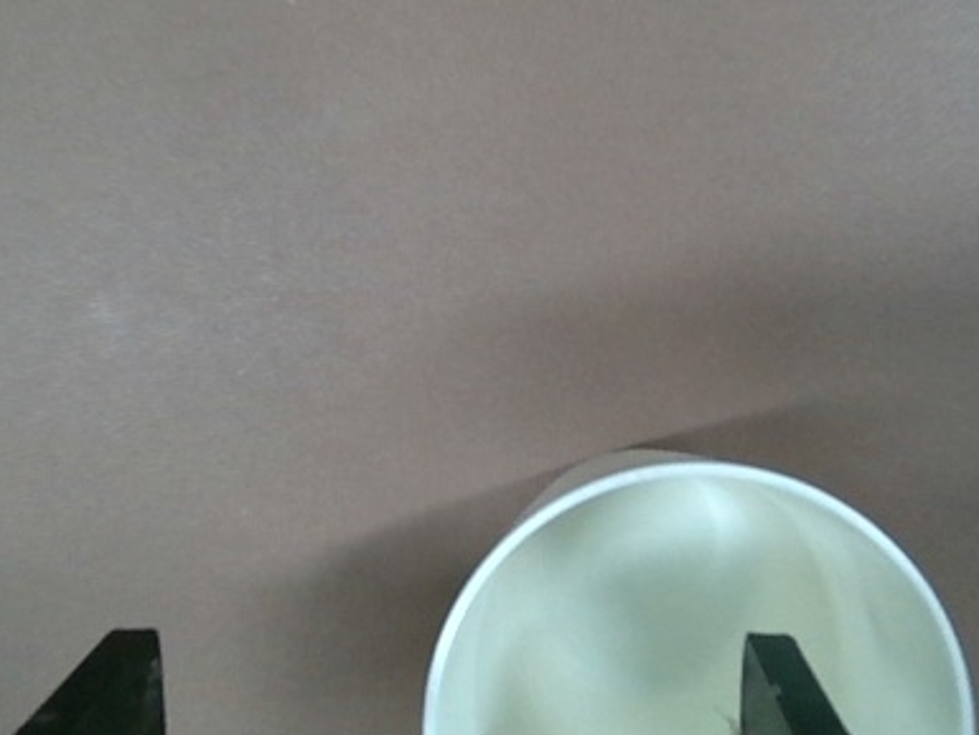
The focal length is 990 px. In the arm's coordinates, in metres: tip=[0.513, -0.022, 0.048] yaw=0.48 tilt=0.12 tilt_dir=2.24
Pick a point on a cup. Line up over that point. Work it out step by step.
Cup: at (659, 710)
Going straight down, the gripper lands at: (452, 689)
Offset right in the picture ≈ 0.039 m
Offset up in the picture ≈ -0.022 m
Picture right, in the arm's axes = (cos(yaw), sin(yaw)) = (cos(0.48), sin(0.48)) = (0.887, 0.462)
Picture up, in the arm's axes = (-sin(yaw), cos(yaw)) = (-0.462, 0.887)
Move = offset right × picture right + offset up × picture up = 0.039 × (0.887, 0.462) + (-0.022) × (-0.462, 0.887) = (0.045, -0.001) m
Goal = tip + move = (0.513, -0.022) + (0.045, -0.001) = (0.558, -0.023) m
Distance to move = √(0.045² + (-0.001)²) = 0.045 m
Lined up before moving (within 0.02 m)? 0.045 ≥ 0.02, so no
